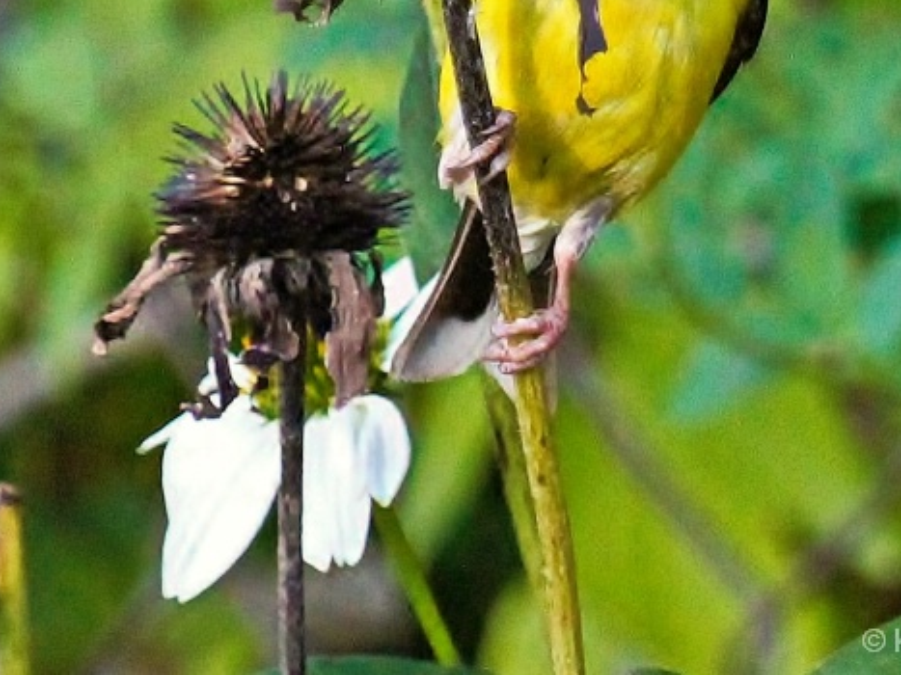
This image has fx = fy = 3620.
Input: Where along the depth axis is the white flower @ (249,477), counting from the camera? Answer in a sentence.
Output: The white flower @ (249,477) sits 48.5 centimeters from the camera.
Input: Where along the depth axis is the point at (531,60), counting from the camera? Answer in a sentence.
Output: The estimated depth of the point at (531,60) from the camera is 60.9 centimeters.
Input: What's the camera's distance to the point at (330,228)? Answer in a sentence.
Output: The point at (330,228) lies at roughly 43.4 centimeters from the camera.
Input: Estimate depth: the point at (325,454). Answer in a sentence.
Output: The scene depth at the point at (325,454) is 48.8 centimeters.
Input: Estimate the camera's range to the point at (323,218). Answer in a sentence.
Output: The point at (323,218) is at a depth of 43.3 centimeters.
